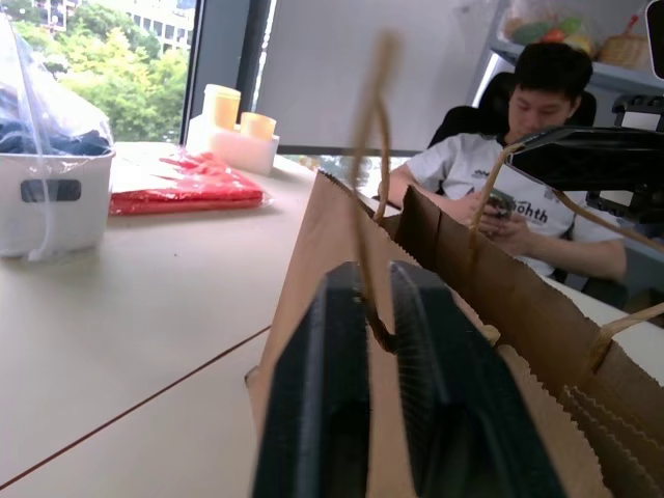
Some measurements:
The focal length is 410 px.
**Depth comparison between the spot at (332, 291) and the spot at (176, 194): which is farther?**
The spot at (176, 194) is further away.

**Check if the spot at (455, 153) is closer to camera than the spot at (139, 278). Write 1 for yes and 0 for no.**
0

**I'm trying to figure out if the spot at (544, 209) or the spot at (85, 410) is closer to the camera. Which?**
The spot at (85, 410), I think.

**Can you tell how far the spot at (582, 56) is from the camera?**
90.9 cm, roughly.

